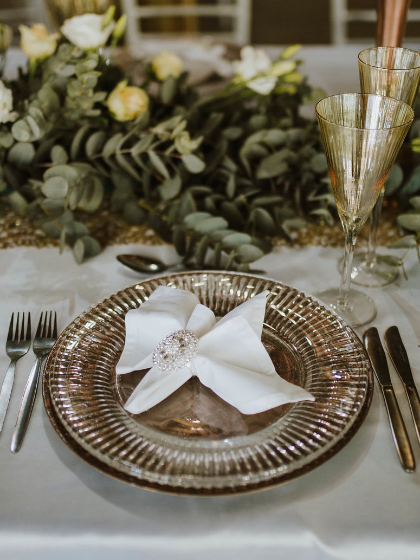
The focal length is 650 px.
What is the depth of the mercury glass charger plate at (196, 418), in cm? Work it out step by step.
Edge pixels: (42, 383), (374, 383)
Physical span across the line of sight ≈ 28.9 cm
Span in pixels = 374 − 42 = 332 px
Distance from the camera = focal length × physical span ÷ span in pixels = 650 × 28.9 ÷ 332 = 56.6 cm
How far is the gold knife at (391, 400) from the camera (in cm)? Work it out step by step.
Edge pixels: (368, 328), (412, 472)
Physical span across the line of sight ≈ 14.1 cm
Span in pixels = √((412 − 368)² + (472 − 328)²) = 151 px
Distance from the camera = focal length × physical span ÷ span in pixels = 650 × 14.1 ÷ 151 = 60.7 cm
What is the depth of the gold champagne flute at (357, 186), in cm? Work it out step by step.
Edge pixels: (360, 93), (360, 328)
Physical span across the line of sight ≈ 23.3 cm
Span in pixels = 328 − 93 = 235 px
Distance from the camera = focal length × physical span ÷ span in pixels = 650 × 23.3 ÷ 235 = 64.4 cm
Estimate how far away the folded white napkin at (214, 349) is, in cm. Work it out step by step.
Edge pixels: (126, 400), (313, 399)
Physical span across the line of sight ≈ 17.6 cm
Span in pixels = √((313 − 126)² + (400 − 399)²) = 187 px
Distance from the camera = focal length × physical span ÷ span in pixels = 650 × 17.6 ÷ 187 = 61.2 cm
